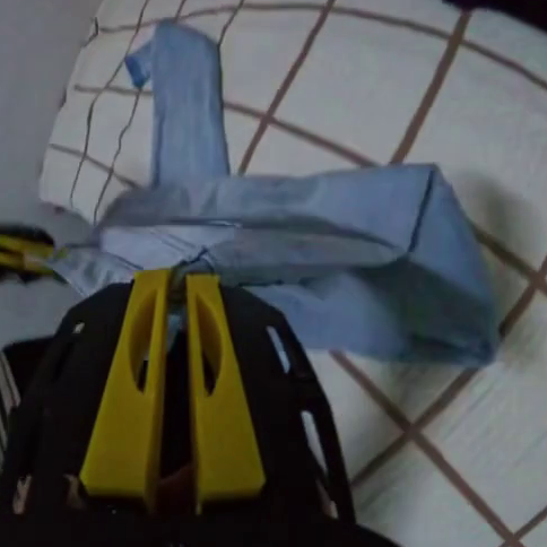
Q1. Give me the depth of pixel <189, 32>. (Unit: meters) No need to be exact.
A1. approximately 0.58 m

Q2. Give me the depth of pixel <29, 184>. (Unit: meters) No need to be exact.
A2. approximately 1.00 m

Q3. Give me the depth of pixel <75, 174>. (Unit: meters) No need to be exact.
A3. approximately 0.89 m

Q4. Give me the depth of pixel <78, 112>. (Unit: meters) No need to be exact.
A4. approximately 0.87 m

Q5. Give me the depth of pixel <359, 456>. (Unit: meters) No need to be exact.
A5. approximately 0.39 m

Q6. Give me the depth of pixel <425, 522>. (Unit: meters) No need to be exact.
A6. approximately 0.33 m

